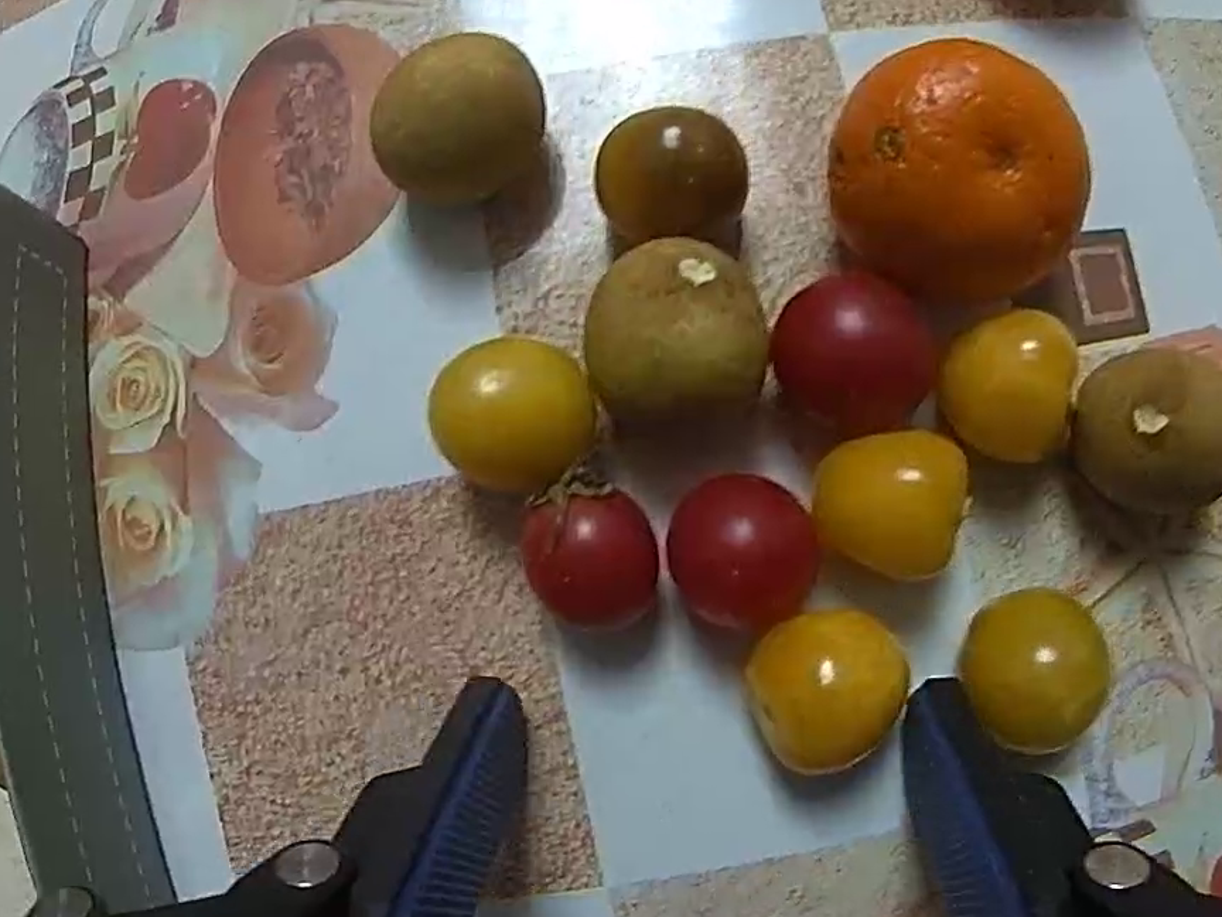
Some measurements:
Which side edge of the image, left or right, would the yellow tomato at (826, 688) reach first if pushed sideways along the shortest route out?
a) left
b) right
b)
Pushed sideways the short way to the frame's border, which border does the grey tray at (27, 497) hit, left or right?
a) left
b) right
a)
